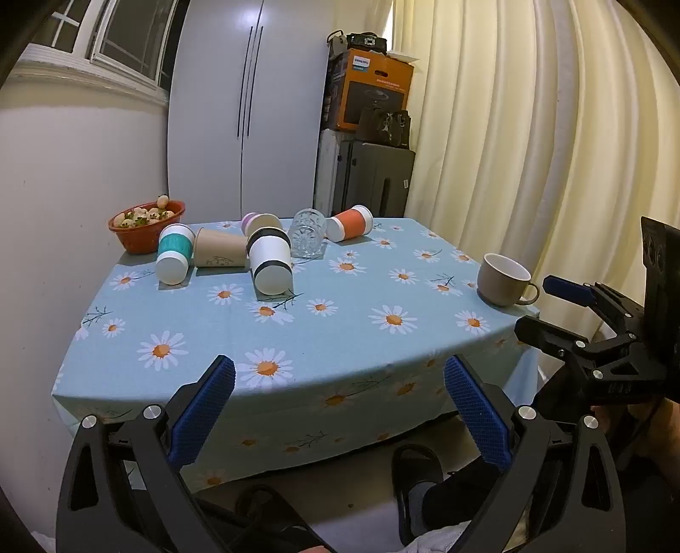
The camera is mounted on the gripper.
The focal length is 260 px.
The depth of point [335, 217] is 546 millimeters.
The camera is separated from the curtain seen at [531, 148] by 684 millimeters.
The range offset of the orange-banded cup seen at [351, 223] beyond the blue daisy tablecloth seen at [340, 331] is 224 millimeters.
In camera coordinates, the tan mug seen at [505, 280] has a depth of 381 millimeters.
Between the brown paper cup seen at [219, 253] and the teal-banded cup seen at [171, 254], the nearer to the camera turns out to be the teal-banded cup.
